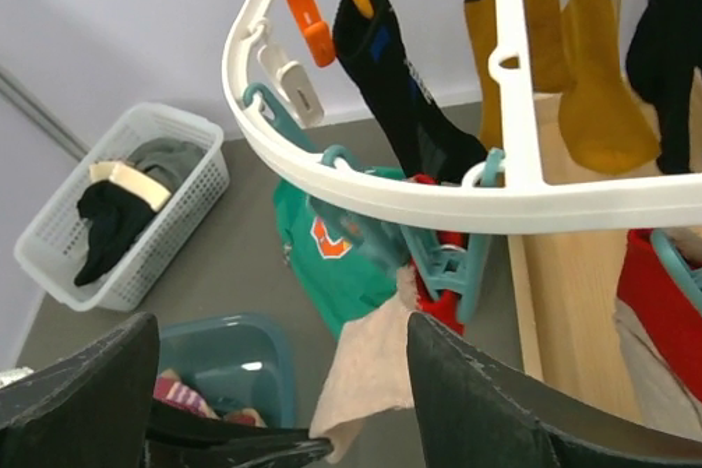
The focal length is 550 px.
If the image were rotated 180 degrees, which side of the mustard sock at pixel (607, 136) would the black sock at pixel (427, 143) be on, right or left?
right
Which way, right or left in the image, would the black sock at pixel (427, 143) be shoved if the mustard sock at pixel (607, 136) were pushed straight into it?
left
